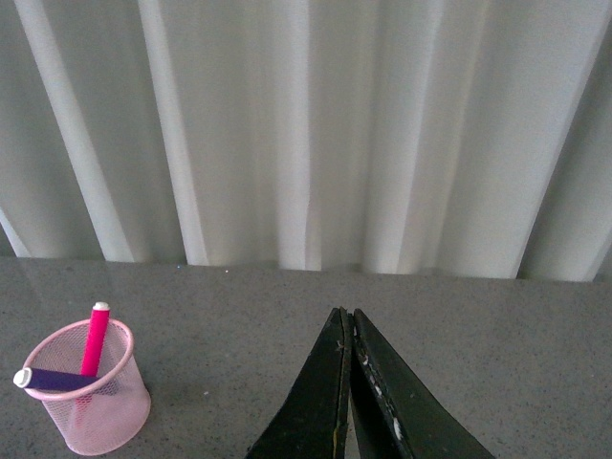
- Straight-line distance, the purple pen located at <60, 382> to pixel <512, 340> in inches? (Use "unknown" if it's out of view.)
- around 19.5 inches
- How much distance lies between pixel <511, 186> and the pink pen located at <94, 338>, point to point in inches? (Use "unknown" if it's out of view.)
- around 21.1 inches
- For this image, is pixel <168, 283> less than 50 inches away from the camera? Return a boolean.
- true
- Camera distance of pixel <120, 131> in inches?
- around 21.2 inches
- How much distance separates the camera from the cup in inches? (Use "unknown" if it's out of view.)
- around 12.2 inches
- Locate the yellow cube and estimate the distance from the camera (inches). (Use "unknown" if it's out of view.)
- unknown
